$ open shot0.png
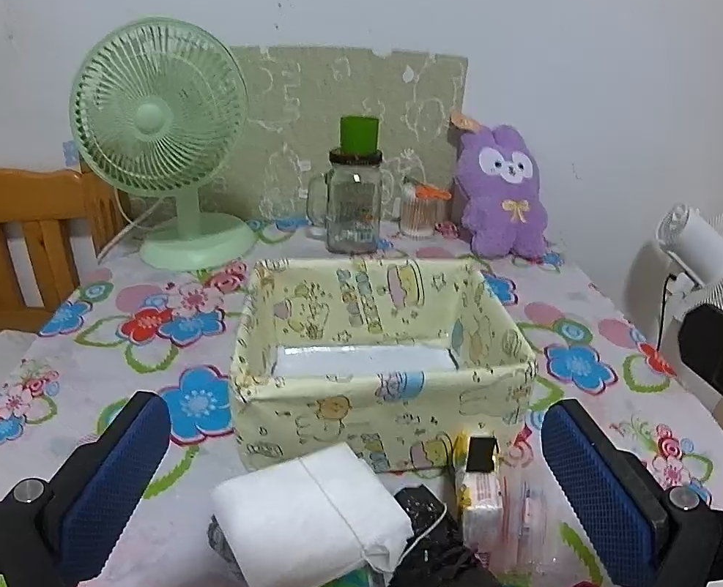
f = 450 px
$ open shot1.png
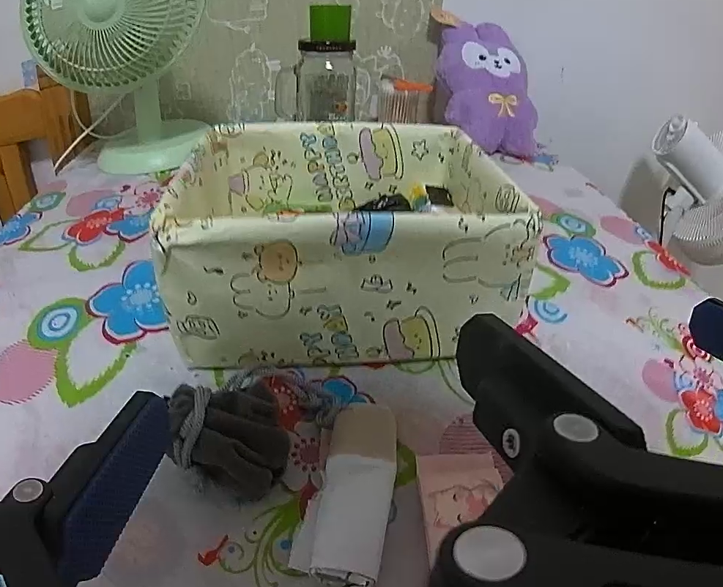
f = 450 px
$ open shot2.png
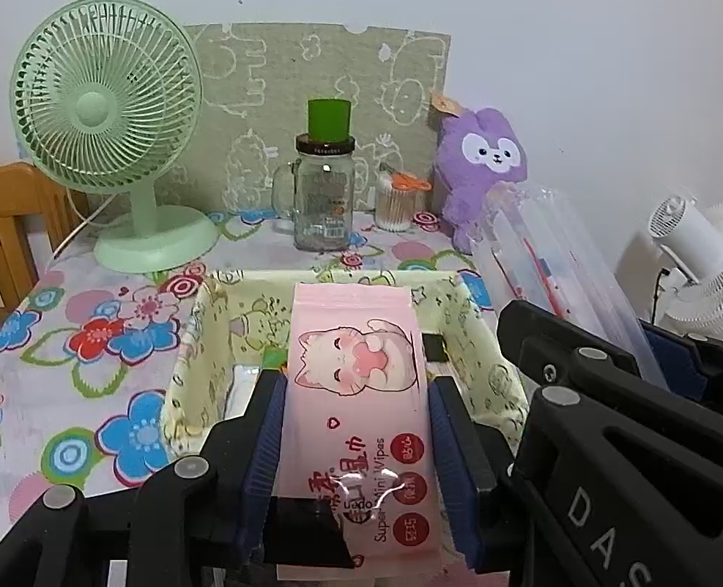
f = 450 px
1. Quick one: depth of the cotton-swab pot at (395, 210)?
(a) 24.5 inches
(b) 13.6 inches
a
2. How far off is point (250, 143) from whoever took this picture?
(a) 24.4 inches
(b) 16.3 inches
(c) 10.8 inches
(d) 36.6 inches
a
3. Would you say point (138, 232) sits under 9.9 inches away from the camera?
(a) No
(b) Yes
a
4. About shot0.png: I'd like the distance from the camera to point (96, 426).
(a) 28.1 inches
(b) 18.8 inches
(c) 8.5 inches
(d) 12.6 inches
d
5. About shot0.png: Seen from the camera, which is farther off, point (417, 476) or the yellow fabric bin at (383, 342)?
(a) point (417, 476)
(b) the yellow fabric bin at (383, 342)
b
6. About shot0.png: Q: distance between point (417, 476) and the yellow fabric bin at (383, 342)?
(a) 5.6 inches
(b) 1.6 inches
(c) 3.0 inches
a
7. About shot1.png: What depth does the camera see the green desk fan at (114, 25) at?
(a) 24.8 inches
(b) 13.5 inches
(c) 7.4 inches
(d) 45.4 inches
b
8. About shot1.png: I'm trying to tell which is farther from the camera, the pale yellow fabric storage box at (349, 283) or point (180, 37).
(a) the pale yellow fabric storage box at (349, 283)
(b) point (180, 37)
b
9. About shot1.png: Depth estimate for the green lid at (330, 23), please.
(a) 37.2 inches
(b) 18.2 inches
b
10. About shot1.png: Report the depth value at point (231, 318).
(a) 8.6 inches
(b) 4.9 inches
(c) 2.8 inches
a
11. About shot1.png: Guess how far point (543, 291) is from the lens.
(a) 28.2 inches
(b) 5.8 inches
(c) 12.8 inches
c
